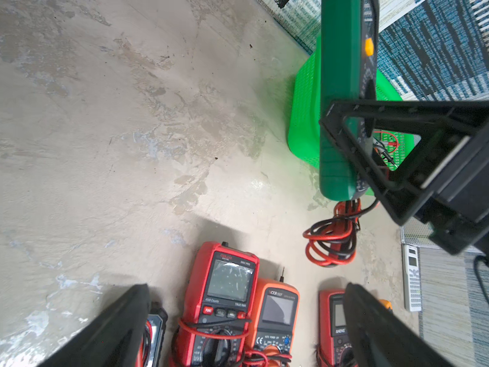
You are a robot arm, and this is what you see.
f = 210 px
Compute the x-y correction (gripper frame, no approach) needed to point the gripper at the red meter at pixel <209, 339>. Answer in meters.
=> The in-plane displacement from the gripper axis to the red meter at pixel <209, 339> amounts to 0.042 m to the left and 0.160 m down.
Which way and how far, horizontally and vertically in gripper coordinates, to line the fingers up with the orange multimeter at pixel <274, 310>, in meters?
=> You'd move 0.037 m to the right and 0.194 m down.
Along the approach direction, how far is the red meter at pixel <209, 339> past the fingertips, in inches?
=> Roughly 2.5 in.
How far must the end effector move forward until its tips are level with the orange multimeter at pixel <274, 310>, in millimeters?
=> Roughly 114 mm.
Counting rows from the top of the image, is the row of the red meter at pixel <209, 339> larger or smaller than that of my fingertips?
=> The row number is larger for the red meter at pixel <209, 339>.
